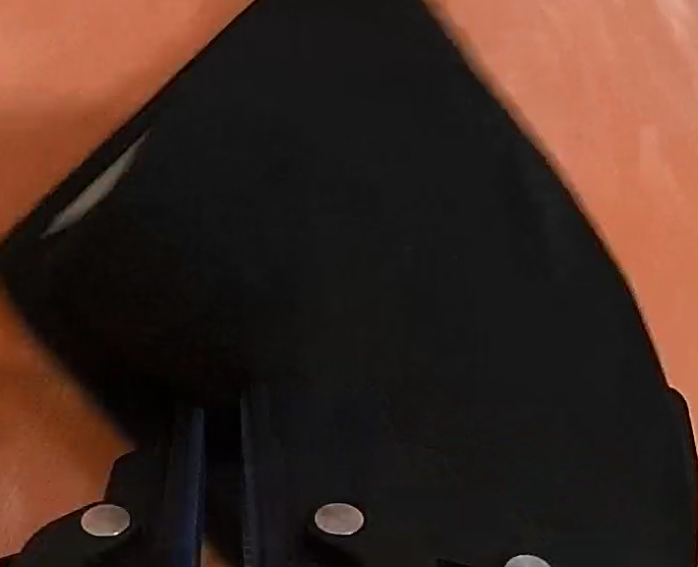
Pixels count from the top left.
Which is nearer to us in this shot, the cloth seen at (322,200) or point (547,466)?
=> The cloth seen at (322,200).
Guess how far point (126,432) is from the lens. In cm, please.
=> 13.2 cm.
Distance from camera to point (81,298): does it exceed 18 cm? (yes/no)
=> No.
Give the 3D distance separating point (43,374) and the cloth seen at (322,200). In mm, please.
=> 90 mm.
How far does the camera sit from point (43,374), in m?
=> 0.121 m.
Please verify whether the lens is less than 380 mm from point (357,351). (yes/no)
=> Yes.
